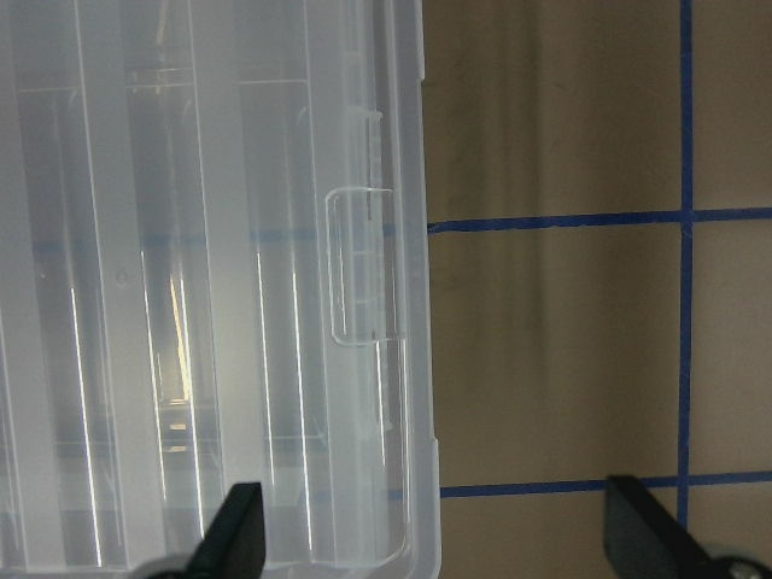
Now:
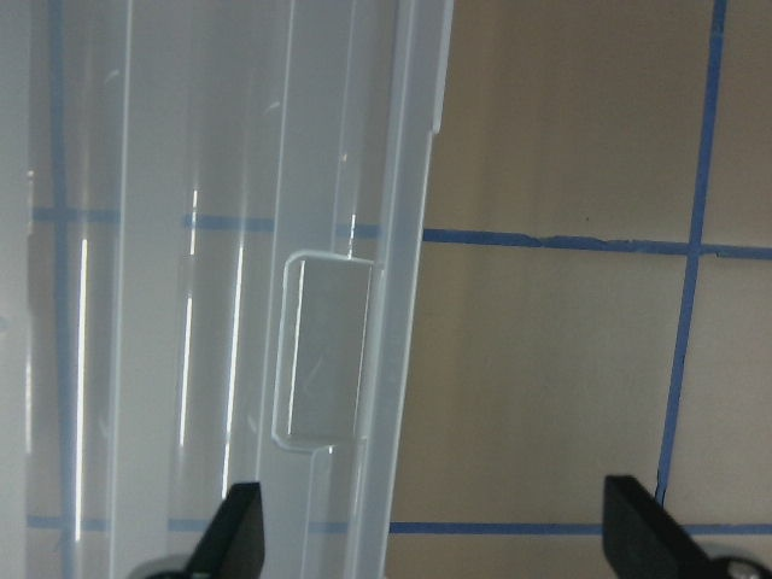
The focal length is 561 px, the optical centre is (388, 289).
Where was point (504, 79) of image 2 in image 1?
out of view
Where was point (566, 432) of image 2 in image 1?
out of view
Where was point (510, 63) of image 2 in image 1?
out of view
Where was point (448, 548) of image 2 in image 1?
[750, 495]
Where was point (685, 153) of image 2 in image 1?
out of view
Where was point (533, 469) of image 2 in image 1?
out of view
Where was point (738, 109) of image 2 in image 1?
out of view
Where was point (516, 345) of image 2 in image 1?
out of view
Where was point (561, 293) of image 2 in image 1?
out of view
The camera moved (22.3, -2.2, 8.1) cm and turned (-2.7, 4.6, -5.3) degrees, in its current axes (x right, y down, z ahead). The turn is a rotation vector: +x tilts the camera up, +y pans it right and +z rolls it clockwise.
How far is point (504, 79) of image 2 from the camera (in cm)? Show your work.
Same point in image 1: out of view, so can't triangulate
Depth ~ 40.9 cm
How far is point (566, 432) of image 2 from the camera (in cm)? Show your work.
Same point in image 1: out of view, so can't triangulate
Depth ~ 45.6 cm
